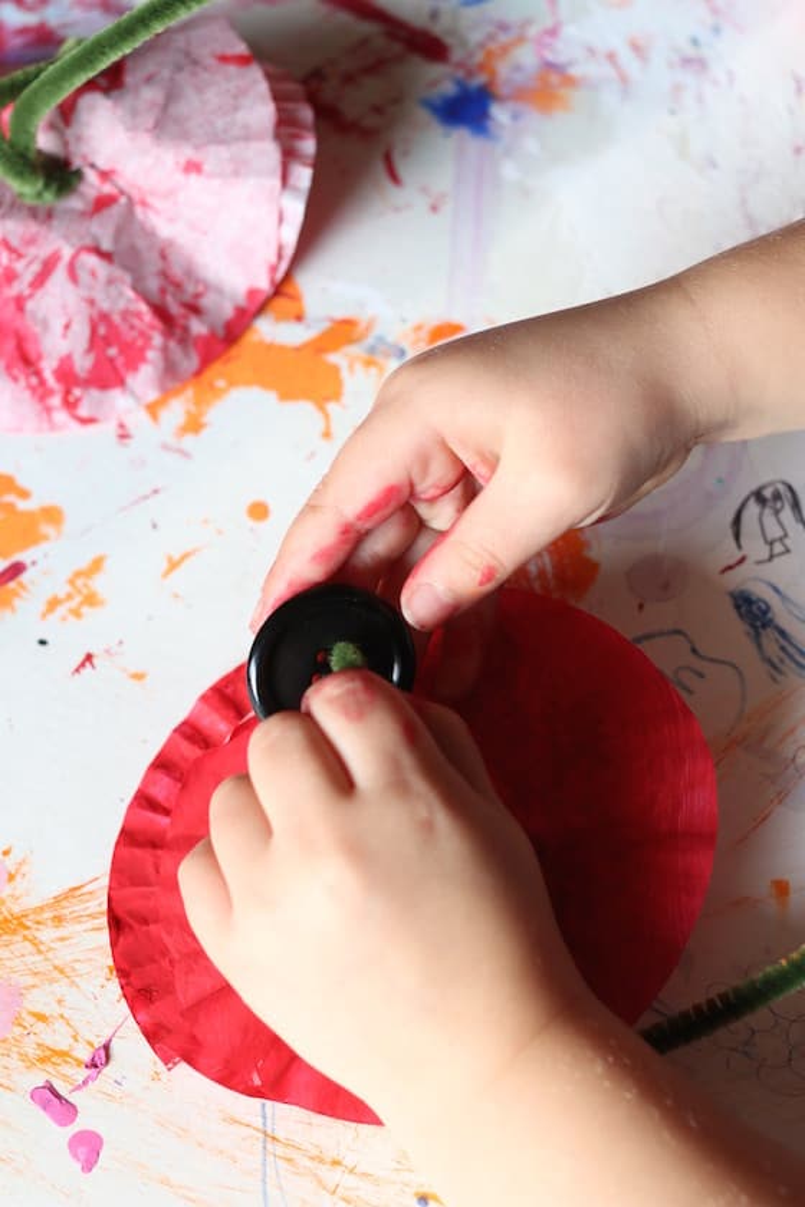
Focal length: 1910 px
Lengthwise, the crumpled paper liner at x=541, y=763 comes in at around 12 cm.
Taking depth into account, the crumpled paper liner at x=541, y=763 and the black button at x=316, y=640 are 5 cm apart.
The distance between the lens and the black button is 36 cm.
